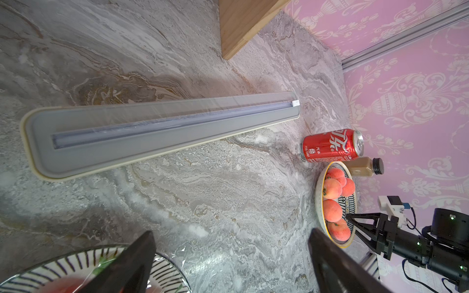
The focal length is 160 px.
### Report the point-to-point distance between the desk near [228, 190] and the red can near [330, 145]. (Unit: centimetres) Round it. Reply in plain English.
It comes to 25 cm.

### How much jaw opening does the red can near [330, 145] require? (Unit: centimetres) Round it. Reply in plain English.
Approximately 6 cm.

